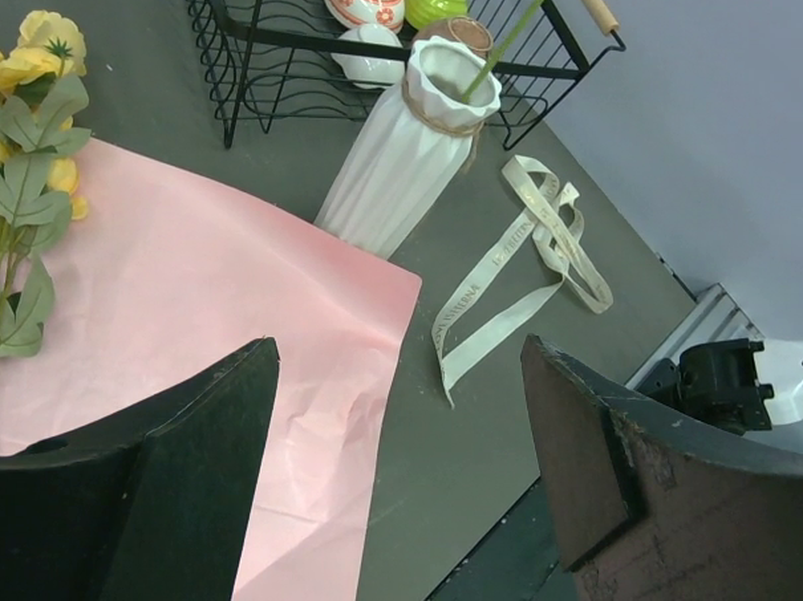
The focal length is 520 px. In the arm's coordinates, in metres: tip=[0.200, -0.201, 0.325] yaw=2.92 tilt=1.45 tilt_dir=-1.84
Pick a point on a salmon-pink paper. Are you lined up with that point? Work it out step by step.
Salmon-pink paper: at (182, 268)
Spot straight below the gripper: (242, 508)
Offset right in the picture ≈ -0.085 m
Offset up in the picture ≈ 0.192 m
Picture right, in the arm's axes = (cos(yaw), sin(yaw)) = (cos(2.92), sin(2.92)) = (-0.976, 0.220)
Picture up, in the arm's axes = (-sin(yaw), cos(yaw)) = (-0.220, -0.976)
Move = offset right * picture right + offset up * picture up = -0.085 * (-0.976, 0.220) + 0.192 * (-0.220, -0.976) = (0.041, -0.206) m
Target = tip + move = (0.200, -0.201) + (0.041, -0.206) = (0.241, -0.407) m
Distance to move = sqrt(0.041^2 + (-0.206)^2) = 0.210 m
Lined up (within 0.02 m)? 0.210 >= 0.02, so no
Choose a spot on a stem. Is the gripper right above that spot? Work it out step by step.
Stem: at (491, 63)
Spot straight below the gripper: (242, 508)
Offset right in the picture ≈ 0.088 m
Offset up in the picture ≈ 0.252 m
Picture right, in the arm's axes = (cos(yaw), sin(yaw)) = (cos(2.92), sin(2.92)) = (-0.976, 0.220)
Picture up, in the arm's axes = (-sin(yaw), cos(yaw)) = (-0.220, -0.976)
Move = offset right * picture right + offset up * picture up = 0.088 * (-0.976, 0.220) + 0.252 * (-0.220, -0.976) = (-0.141, -0.227) m
Target = tip + move = (0.200, -0.201) + (-0.141, -0.227) = (0.059, -0.428) m
Distance to move = sqrt((-0.141)^2 + (-0.227)^2) = 0.267 m
Lined up (within 0.02 m)? 0.267 >= 0.02, so no
